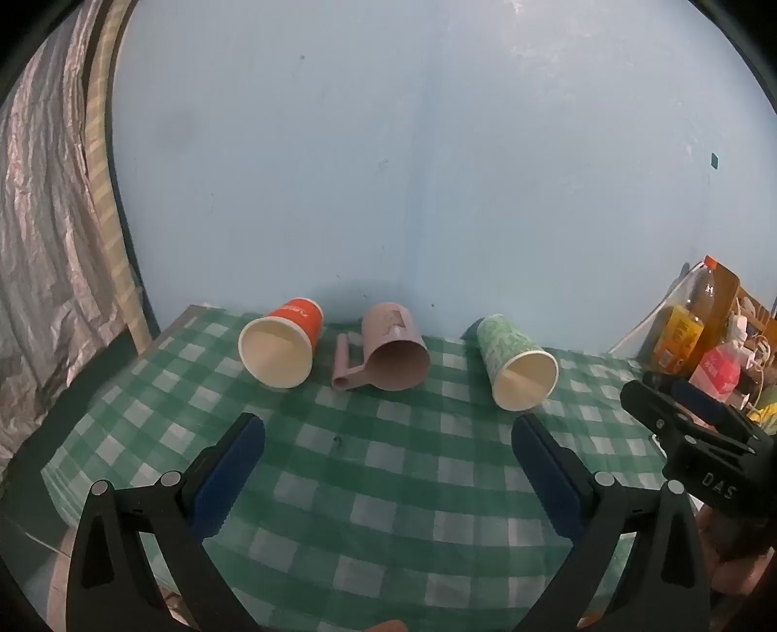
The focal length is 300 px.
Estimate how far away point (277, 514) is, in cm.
19.8
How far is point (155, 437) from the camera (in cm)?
22.5
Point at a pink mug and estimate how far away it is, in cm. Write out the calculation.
Location: (397, 363)
Opposite edges: (380, 389), (382, 303)
Apparent span = √((382 - 380)² + (389 - 303)²) = 86 px
Real span ≈ 10.7 cm
Distance = focal length · real span / apparent span = 300 · 10.7 / 86 = 37.3 cm
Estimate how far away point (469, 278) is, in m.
0.408
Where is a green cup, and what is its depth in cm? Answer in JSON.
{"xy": [522, 372], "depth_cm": 35.3}
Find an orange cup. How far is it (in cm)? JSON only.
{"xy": [276, 345], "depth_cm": 31.5}
